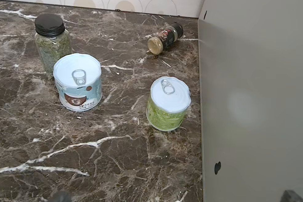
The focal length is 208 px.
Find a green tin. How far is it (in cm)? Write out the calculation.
Location: (168, 103)
Endpoints: (149, 95), (185, 112)
Size in the image = √((185 - 149)² + (112 - 95)²) = 40 px
Actual size ≈ 6.8 cm
Distance = focal length · actual size / size in the image = 208 · 6.8 / 40 = 35.4 cm
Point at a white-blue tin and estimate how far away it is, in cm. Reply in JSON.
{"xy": [77, 81], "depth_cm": 33.9}
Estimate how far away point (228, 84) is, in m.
0.314
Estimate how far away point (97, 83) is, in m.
0.357
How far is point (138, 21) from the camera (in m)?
0.578
